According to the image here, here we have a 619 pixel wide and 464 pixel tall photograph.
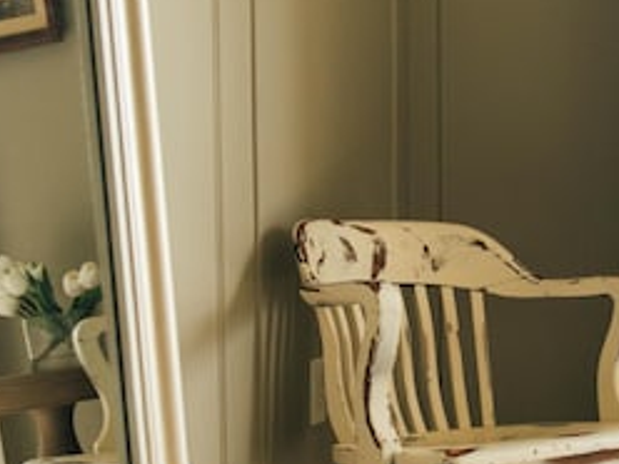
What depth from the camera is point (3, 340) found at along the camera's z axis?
1150mm

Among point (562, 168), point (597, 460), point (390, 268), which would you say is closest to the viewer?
point (597, 460)

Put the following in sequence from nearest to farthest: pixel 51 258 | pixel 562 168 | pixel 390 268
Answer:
pixel 51 258
pixel 390 268
pixel 562 168

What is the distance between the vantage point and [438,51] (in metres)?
3.09

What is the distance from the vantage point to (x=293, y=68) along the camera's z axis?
7.82 ft

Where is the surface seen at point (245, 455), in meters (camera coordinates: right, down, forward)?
(-0.11, 0.41, 2.08)

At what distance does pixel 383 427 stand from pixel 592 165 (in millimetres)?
1379

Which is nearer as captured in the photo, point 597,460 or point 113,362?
point 113,362

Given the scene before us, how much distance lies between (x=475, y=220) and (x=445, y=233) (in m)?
0.67

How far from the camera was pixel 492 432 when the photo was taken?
214cm

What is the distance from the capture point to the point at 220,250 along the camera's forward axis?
2013 millimetres

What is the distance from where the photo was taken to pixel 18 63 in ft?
4.05

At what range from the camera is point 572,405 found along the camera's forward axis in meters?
2.98

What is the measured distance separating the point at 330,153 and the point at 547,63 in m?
0.78

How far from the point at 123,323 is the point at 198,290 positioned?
1.84ft

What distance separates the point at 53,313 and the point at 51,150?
0.17m

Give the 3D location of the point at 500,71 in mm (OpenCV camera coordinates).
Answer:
(519, -439, 3035)

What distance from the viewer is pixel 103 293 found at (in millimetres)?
1340

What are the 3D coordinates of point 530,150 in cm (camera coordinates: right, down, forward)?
(60, -22, 301)

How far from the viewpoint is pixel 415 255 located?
2333mm

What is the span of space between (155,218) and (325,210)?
113 cm

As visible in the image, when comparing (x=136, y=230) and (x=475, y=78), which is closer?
(x=136, y=230)
